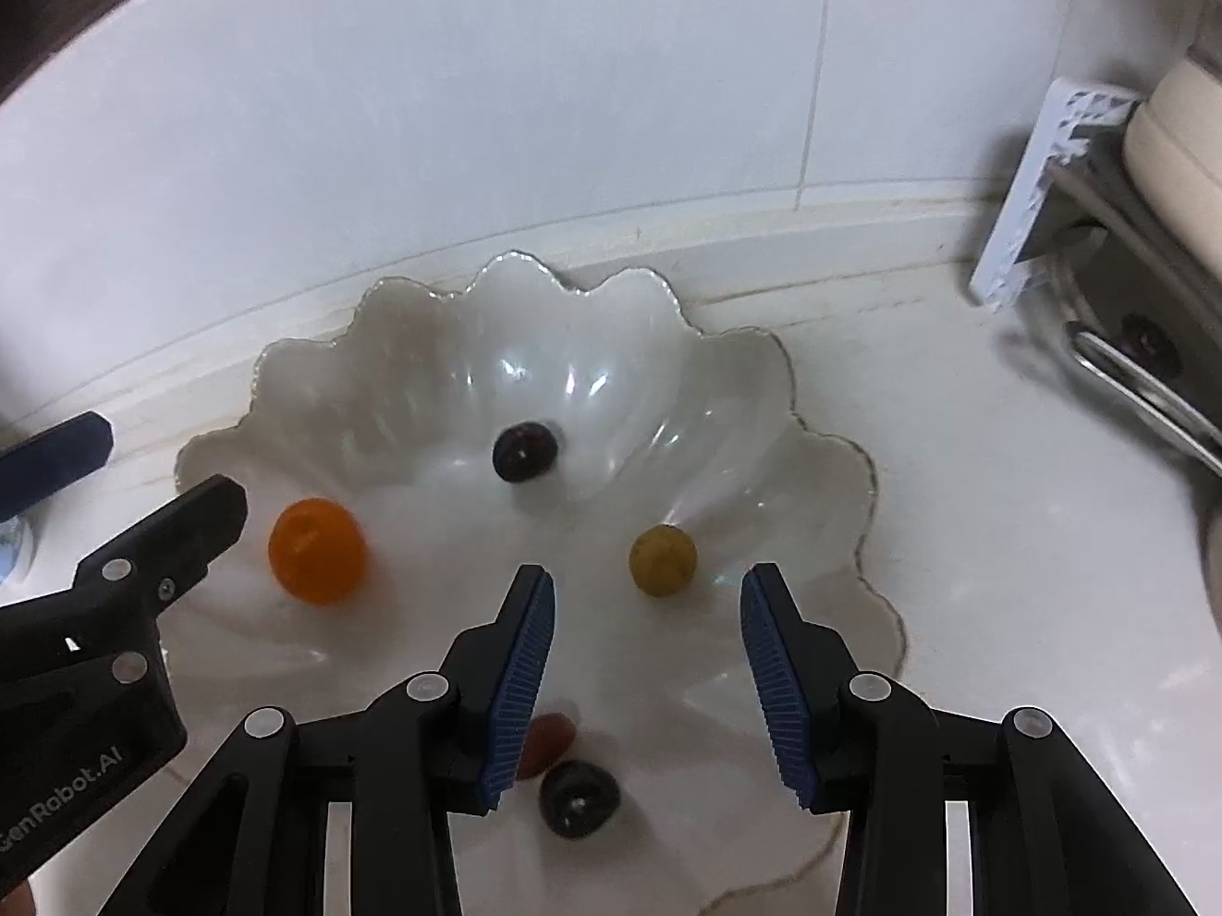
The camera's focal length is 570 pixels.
**Question:** Which is nearer to us in this shot, the white desk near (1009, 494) or the small yellow-brown fruit? Tell me briefly.
**Answer:** The small yellow-brown fruit.

**Question:** Does the small yellow-brown fruit fit in 1 cm of space side to side? (yes/no)
**Answer:** no

